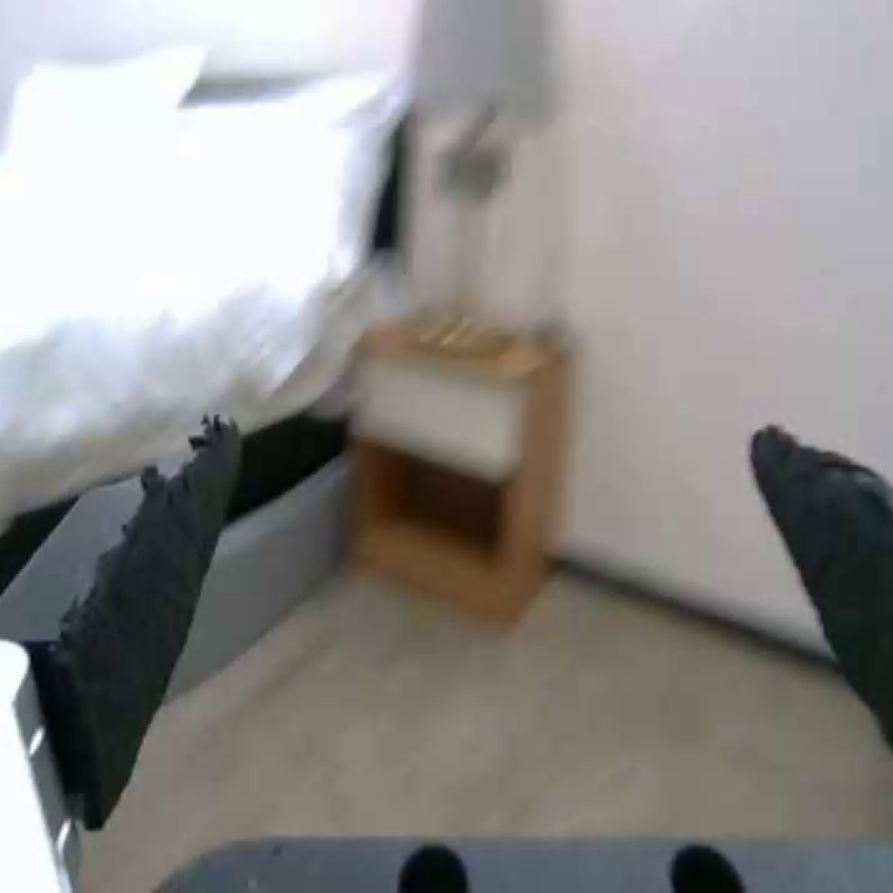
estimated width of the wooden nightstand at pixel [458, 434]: 47.8 centimeters.
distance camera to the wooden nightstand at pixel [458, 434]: 126.1 centimeters.
